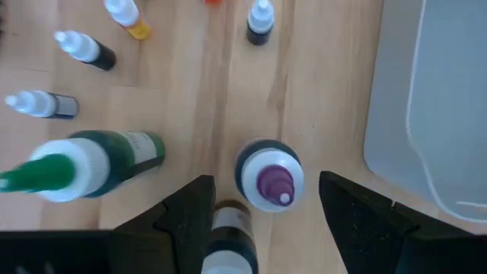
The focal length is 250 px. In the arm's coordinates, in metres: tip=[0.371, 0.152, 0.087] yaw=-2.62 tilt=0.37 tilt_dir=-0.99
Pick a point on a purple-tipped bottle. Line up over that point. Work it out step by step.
Purple-tipped bottle: pixel (268, 175)
Where the gripper would land: (268, 180)
Error right in the image: about 0.000 m
Error up in the image: about 0.004 m
Image right, in the arm's axes = (cos(yaw), sin(yaw)) = (cos(-2.62), sin(-2.62)) = (-0.867, -0.498)
Image up, in the arm's axes = (-sin(yaw), cos(yaw)) = (0.498, -0.867)
Move = error right * image right + error up * image up = 0.000 * (-0.867, -0.498) + 0.004 * (0.498, -0.867) = (0.002, -0.003) m
New position = tip + move = (0.371, 0.152) + (0.002, -0.003) = (0.373, 0.149) m
Distance to move = sqrt(0.002^2 + (-0.003)^2) = 0.004 m
Lined up to begin with (within 0.02 m)? 0.004 < 0.02, so yes
